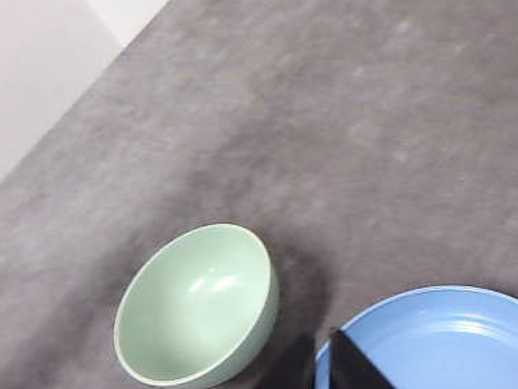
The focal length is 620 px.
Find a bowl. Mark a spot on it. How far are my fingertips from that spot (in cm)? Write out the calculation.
Where the fingertips would meet: pixel (324, 352), depth ≈ 12.3 cm
Bowl: pixel (199, 309), depth ≈ 53.1 cm
Ahead = object depth − fingertip depth = 53.1 − 12.3 = 40.8 cm
Right of the fingertips ≈ -10.3 cm
Down from the fingertips ≈ 6.1 cm
Total distance = √(ahead² + right² + down²) = √(40.8² + (-10.3)² + 6.1²) = 42.5 cm
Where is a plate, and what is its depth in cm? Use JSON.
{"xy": [497, 378], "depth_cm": 39.7}
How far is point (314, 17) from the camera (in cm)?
74.1
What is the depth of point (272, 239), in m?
0.552
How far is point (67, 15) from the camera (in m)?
1.390
